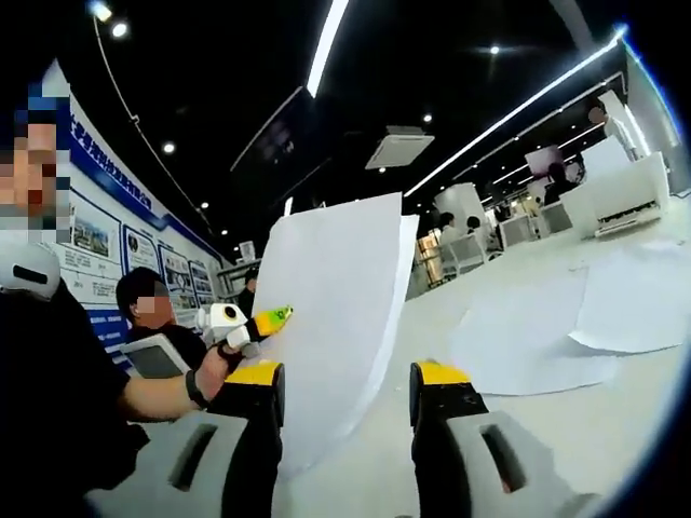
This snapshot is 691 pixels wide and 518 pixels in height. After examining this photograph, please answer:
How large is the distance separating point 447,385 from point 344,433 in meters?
0.123

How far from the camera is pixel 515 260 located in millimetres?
592

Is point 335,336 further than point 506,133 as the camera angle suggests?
No

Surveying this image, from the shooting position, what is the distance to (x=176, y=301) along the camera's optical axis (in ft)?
7.181

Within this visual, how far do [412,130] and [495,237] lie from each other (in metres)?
1.952

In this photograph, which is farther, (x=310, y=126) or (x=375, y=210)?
(x=310, y=126)

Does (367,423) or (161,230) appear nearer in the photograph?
(367,423)

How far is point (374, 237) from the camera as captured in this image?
234mm

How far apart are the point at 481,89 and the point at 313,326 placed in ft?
13.434

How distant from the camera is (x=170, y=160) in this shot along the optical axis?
6.793 ft

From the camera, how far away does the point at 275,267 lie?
29.7 centimetres

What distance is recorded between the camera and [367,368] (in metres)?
0.179

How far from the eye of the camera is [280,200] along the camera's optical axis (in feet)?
2.934

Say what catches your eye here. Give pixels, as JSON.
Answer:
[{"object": "bare forearm", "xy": [162, 395]}]

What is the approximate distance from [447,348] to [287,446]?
207 mm

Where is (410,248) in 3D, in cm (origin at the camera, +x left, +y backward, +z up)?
(-6.5, -22.4, 1.4)

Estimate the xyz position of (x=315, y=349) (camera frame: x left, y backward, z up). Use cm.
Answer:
(3.0, -21.3, -8.6)

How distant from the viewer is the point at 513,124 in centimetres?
321.9
